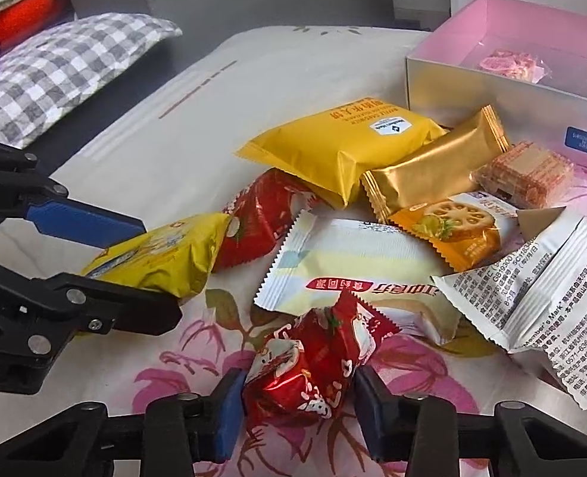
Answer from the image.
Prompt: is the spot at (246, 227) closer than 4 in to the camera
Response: No.

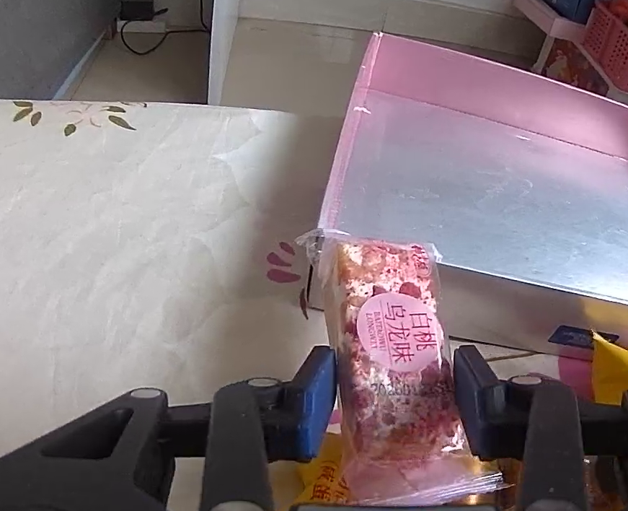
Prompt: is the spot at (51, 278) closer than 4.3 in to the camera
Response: No.

